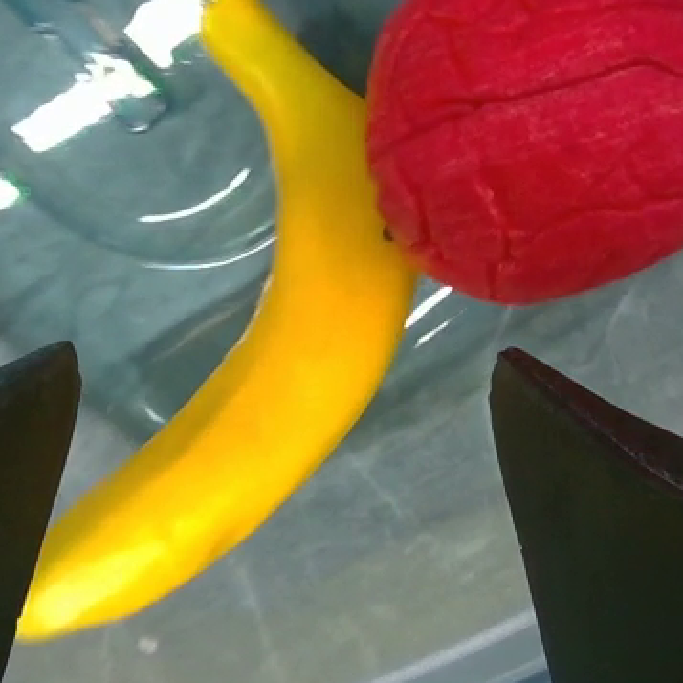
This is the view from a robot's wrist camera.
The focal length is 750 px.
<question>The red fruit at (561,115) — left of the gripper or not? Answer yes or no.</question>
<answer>No.</answer>
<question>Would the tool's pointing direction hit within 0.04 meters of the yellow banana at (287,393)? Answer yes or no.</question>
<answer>Yes.</answer>
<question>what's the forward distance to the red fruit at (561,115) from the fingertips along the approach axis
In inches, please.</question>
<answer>It's 0.5 inches.</answer>
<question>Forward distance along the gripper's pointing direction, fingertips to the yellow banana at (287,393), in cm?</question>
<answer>Still 0.6 centimeters.</answer>
